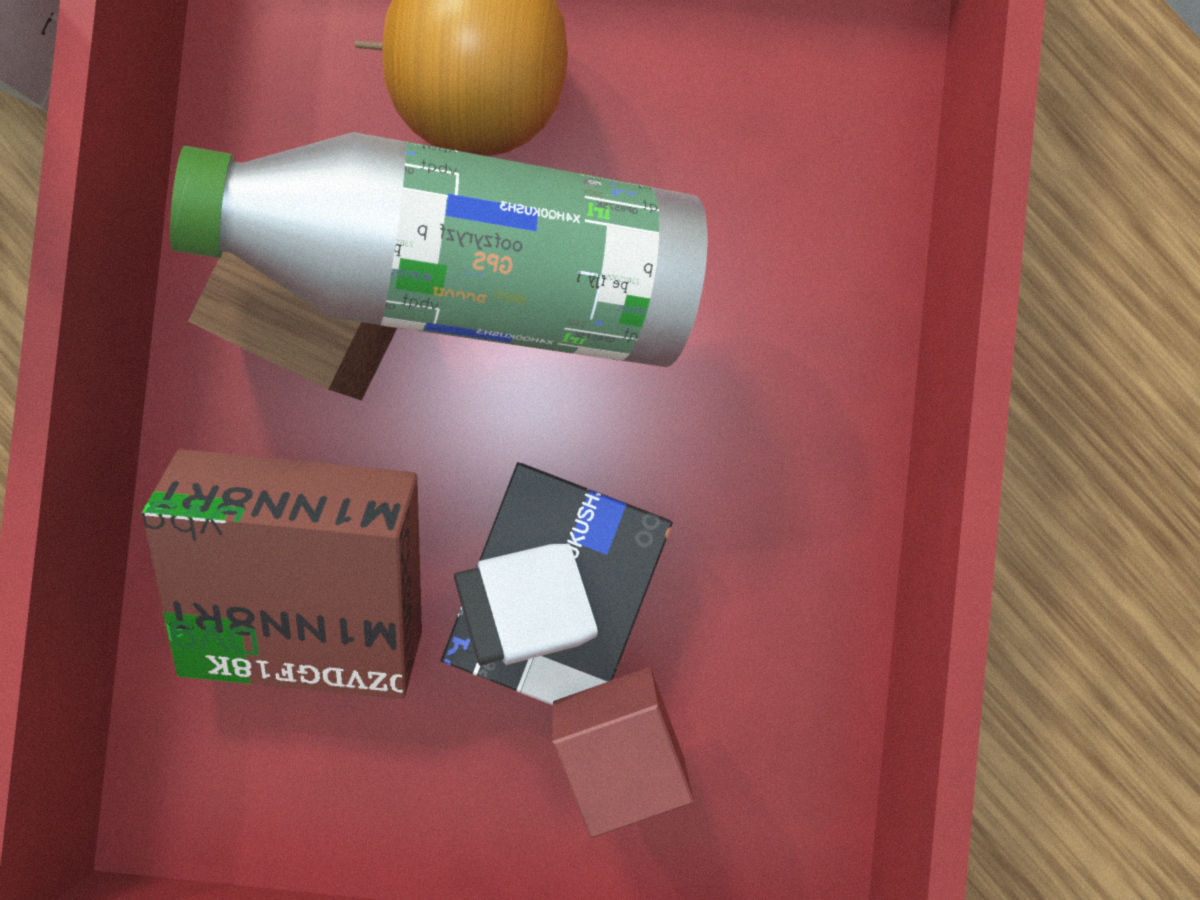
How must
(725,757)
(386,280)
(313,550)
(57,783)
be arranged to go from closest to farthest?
(386,280) → (313,550) → (57,783) → (725,757)

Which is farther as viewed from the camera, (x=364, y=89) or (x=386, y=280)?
(x=364, y=89)

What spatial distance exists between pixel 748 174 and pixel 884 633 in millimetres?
173

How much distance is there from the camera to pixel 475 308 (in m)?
0.35

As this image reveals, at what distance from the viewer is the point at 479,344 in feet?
1.44

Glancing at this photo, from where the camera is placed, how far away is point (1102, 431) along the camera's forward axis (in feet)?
1.44

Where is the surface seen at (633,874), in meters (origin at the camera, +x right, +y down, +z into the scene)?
(0.012, 0.152, 0.434)

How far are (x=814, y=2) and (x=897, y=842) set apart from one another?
297 millimetres

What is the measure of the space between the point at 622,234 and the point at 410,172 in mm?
63

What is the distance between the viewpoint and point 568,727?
37.6 centimetres

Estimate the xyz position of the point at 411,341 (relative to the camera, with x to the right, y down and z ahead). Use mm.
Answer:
(-69, -39, 440)

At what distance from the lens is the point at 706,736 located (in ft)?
1.43

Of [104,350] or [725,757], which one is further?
[725,757]

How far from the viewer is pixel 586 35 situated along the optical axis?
1.451 feet

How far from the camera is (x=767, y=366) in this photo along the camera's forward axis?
0.44m

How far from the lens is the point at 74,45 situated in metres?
0.37

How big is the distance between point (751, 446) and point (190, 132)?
23.5cm
